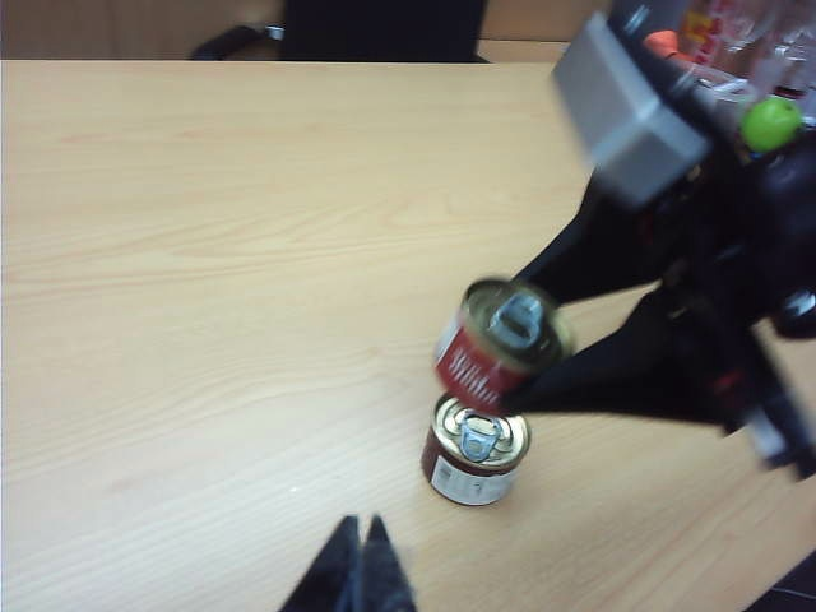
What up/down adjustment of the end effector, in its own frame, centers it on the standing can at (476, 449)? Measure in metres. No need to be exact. Down by 0.13 metres.
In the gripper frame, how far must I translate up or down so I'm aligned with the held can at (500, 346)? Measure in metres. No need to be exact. Down by 0.06 metres.
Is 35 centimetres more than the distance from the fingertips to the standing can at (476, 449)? Yes.
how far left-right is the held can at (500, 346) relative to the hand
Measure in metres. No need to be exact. Right by 0.04 metres.
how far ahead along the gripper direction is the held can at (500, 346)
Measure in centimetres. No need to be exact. 15 centimetres.
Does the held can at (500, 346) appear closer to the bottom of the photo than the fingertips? No.
